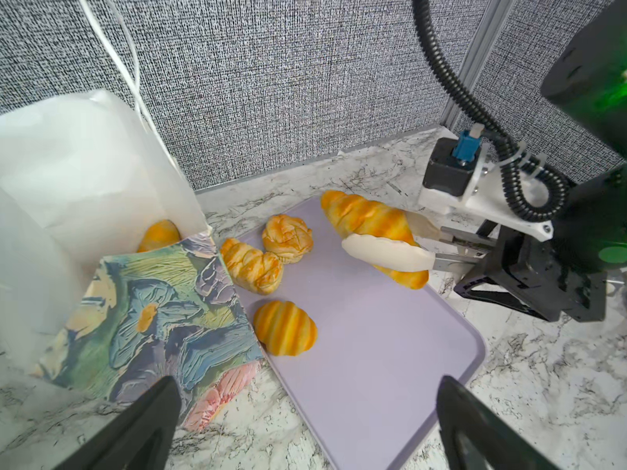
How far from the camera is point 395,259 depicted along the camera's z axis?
26.8 cm

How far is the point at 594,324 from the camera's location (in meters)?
0.42

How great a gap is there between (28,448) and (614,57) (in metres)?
0.56

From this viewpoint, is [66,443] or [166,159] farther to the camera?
[66,443]

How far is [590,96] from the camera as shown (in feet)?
0.40

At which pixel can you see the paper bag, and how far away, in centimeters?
(145, 310), 16.4 centimeters

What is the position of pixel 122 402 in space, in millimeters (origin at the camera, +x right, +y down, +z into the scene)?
(-128, 104, 168)

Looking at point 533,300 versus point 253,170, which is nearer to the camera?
point 533,300

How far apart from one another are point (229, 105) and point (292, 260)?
308 millimetres

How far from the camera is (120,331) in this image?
0.477ft

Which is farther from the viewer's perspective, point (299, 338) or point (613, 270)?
point (299, 338)

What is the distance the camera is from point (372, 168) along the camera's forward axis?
2.076 feet

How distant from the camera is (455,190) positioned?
0.20 meters

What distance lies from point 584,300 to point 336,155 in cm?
54.4

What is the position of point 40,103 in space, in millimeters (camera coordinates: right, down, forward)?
(-231, -103, 216)

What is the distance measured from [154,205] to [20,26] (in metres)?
0.26

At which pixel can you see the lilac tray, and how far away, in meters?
[365, 366], 0.358 meters

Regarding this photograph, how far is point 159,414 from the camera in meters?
0.08

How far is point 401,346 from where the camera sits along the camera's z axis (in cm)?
37.8
